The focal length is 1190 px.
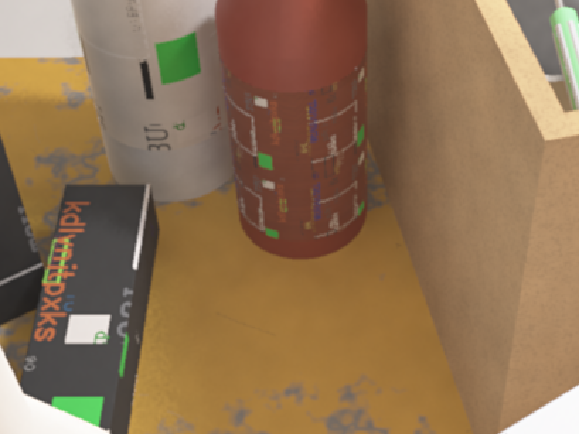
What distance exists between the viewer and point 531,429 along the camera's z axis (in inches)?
10.98

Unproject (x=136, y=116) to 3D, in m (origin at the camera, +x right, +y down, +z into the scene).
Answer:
(-0.077, -0.051, 0.608)

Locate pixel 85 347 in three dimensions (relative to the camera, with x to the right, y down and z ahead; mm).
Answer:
(-92, 59, 549)

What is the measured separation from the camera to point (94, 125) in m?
0.697

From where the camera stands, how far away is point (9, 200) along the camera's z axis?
1.809 ft

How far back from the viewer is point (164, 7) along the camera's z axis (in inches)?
21.88

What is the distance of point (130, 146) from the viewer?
2.059 ft

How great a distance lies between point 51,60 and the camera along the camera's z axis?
736 millimetres

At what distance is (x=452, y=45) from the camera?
1.499 feet

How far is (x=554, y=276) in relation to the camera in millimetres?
424

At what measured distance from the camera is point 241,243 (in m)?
0.633

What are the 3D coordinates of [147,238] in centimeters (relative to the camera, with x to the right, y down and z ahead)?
(-7.1, 1.1, 60.7)
